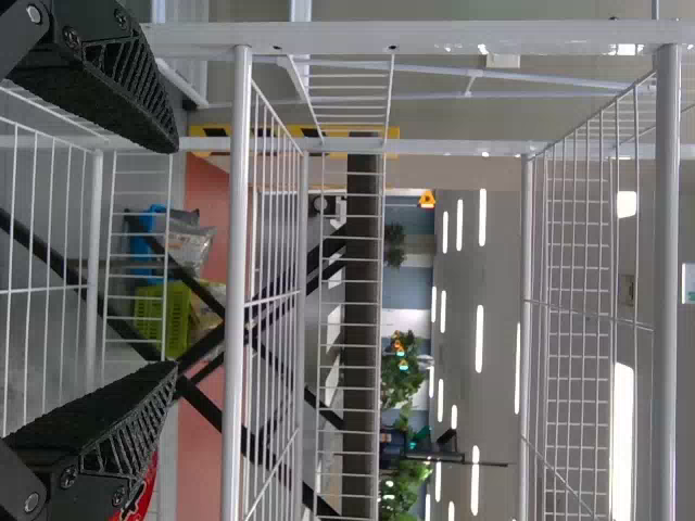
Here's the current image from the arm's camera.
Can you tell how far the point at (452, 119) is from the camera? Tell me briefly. Depth: 1.52m.
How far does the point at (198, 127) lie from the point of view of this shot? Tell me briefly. Depth: 1.61m.
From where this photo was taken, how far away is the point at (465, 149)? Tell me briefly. Roughly 0.52m.
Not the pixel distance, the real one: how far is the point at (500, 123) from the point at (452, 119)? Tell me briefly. Just about 0.17m.
